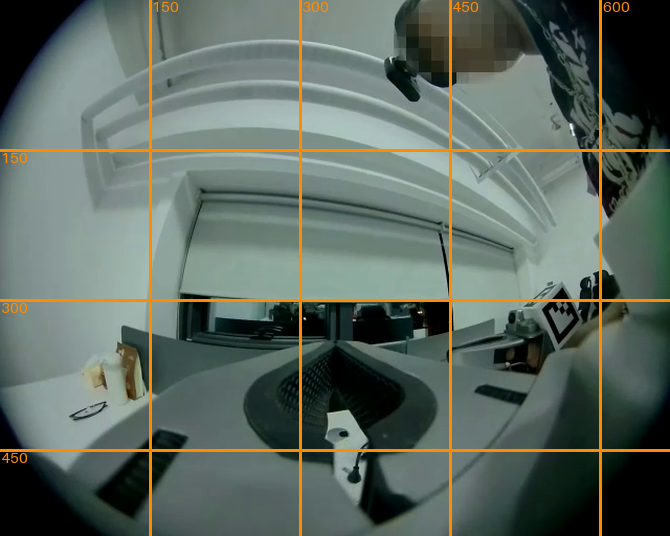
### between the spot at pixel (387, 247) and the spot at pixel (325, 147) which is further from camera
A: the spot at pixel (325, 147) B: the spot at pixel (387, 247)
B

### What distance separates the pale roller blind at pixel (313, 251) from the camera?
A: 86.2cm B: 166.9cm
A

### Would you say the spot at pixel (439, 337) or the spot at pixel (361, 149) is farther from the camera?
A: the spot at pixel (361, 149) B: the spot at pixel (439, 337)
A

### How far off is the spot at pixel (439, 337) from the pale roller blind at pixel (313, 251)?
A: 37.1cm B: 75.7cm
B

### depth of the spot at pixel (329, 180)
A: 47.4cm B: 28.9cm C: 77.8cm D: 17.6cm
C

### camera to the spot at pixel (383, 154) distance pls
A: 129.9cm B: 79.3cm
B

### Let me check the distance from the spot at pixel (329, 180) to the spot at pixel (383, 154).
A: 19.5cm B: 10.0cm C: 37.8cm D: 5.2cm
C

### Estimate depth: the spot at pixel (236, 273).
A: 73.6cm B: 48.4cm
A

